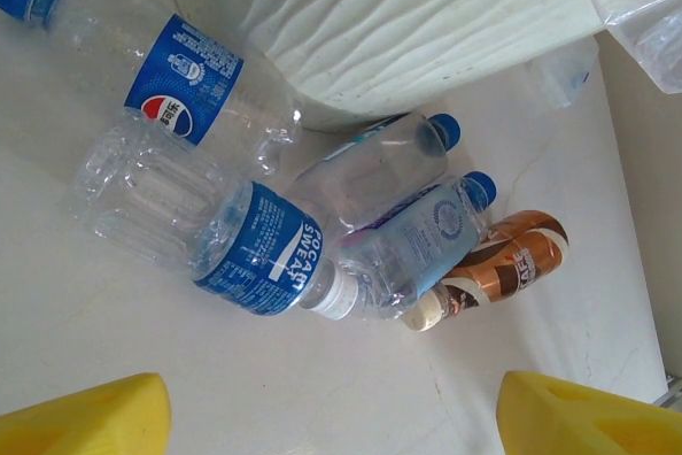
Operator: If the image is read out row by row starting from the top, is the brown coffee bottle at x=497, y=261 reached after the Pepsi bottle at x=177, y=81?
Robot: yes
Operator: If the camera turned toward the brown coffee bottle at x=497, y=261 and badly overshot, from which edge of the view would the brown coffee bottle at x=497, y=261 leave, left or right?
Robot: left
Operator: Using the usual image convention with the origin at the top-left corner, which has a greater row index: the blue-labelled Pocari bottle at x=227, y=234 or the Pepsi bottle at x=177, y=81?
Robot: the blue-labelled Pocari bottle
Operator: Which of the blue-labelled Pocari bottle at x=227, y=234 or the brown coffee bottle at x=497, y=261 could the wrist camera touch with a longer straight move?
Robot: the brown coffee bottle
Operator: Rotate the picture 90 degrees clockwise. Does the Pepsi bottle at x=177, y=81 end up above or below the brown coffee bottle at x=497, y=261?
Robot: above
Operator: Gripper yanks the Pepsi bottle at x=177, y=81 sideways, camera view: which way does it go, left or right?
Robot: right
